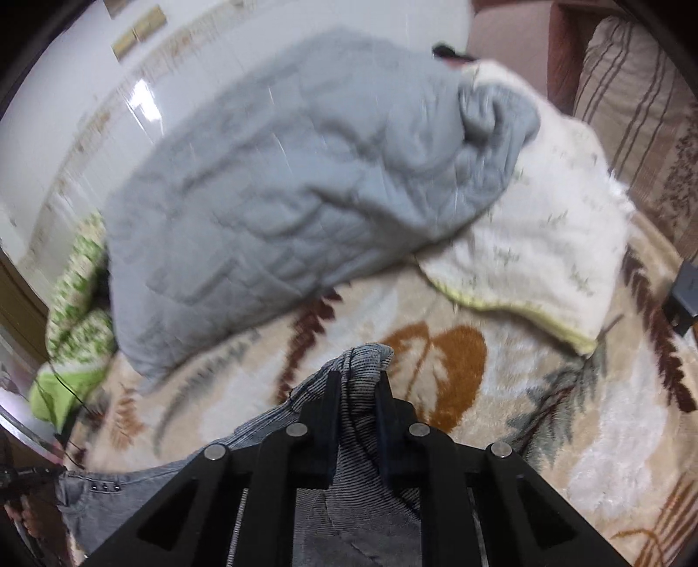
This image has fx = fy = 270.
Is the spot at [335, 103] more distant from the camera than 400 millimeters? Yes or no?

No.

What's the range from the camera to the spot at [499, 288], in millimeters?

About 193 millimeters from the camera.

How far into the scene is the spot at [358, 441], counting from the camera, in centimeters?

Roughly 10.6 centimeters from the viewpoint.

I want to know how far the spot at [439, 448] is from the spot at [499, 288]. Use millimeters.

Just about 166 millimeters.

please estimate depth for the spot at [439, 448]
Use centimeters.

It's about 6.8 centimeters away.

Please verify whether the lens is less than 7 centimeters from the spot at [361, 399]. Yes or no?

No.

